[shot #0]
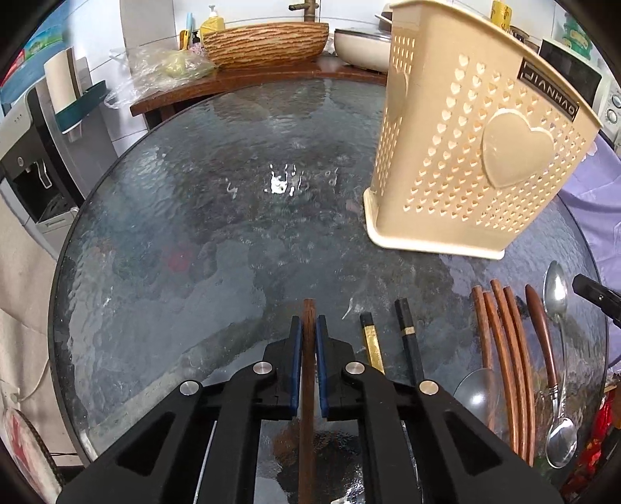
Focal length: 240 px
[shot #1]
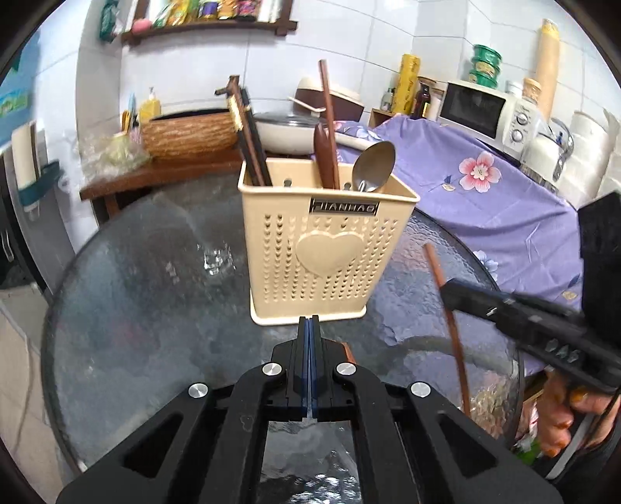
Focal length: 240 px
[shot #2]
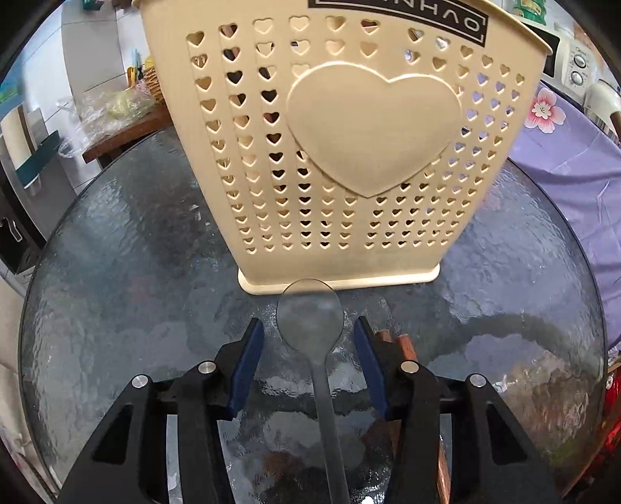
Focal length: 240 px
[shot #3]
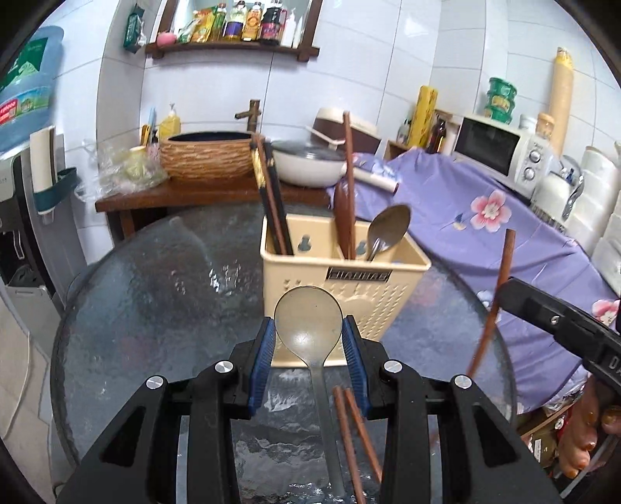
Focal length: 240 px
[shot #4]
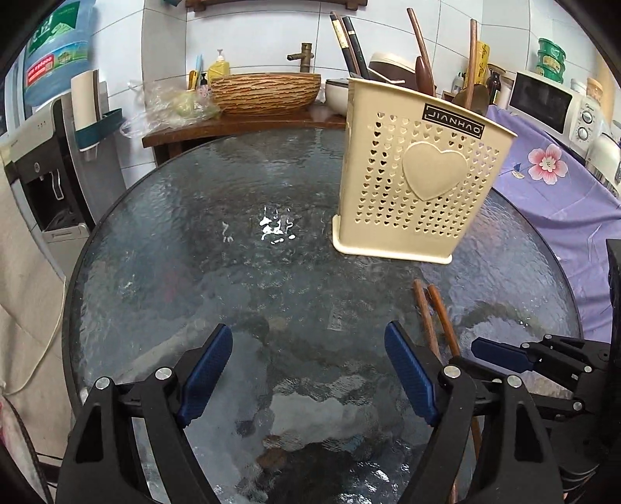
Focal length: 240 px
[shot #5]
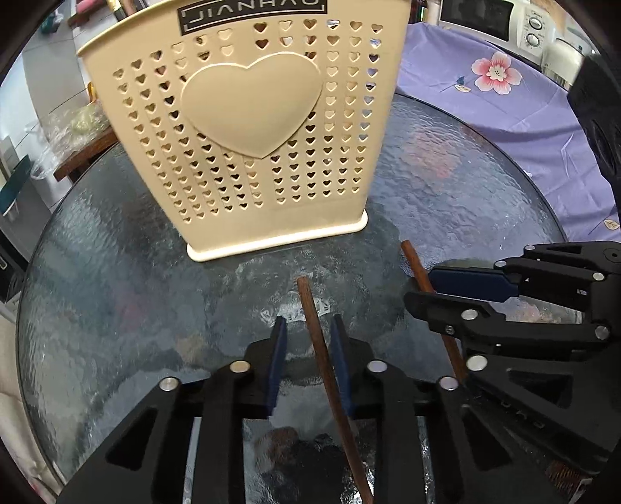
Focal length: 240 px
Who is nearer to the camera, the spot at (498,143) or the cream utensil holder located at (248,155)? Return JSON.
{"value": "cream utensil holder located at (248,155)"}
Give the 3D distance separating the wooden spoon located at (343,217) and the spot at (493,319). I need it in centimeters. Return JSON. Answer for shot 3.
{"value_cm": 15.3}
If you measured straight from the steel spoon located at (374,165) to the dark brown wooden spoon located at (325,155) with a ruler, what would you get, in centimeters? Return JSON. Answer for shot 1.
{"value_cm": 5.1}
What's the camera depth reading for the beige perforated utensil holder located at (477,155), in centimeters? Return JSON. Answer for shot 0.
{"value_cm": 9.2}
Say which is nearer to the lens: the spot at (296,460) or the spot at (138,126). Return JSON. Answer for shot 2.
{"value": "spot at (296,460)"}
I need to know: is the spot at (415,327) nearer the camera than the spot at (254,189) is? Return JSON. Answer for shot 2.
{"value": false}
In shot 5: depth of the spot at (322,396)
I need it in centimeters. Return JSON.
{"value_cm": 11.0}
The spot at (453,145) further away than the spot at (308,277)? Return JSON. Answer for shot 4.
{"value": false}
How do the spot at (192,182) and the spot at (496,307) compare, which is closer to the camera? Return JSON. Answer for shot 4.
{"value": "spot at (496,307)"}
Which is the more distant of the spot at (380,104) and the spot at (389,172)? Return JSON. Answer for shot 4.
{"value": "spot at (389,172)"}
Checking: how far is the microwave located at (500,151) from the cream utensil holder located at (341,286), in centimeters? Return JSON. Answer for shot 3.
{"value_cm": 95.5}
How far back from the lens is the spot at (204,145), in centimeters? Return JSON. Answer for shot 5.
{"value_cm": 9.0}
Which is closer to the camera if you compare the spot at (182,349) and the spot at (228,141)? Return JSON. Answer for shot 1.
{"value": "spot at (182,349)"}
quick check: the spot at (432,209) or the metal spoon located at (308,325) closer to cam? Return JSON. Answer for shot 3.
{"value": "metal spoon located at (308,325)"}
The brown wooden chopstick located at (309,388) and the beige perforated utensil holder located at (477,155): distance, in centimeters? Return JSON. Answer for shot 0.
{"value_cm": 14.8}
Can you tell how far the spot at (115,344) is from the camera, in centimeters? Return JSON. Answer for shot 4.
{"value_cm": 13.8}
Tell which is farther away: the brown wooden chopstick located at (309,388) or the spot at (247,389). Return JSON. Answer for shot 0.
{"value": "brown wooden chopstick located at (309,388)"}
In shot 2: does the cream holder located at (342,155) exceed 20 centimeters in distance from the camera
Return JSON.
{"value": false}
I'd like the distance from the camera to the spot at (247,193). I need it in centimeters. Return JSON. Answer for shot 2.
{"value_cm": 8.3}
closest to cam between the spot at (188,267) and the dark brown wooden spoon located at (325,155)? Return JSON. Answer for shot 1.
{"value": "dark brown wooden spoon located at (325,155)"}
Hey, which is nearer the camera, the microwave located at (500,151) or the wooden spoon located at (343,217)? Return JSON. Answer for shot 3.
{"value": "wooden spoon"}
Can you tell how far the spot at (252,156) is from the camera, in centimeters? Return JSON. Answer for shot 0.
{"value_cm": 22.8}
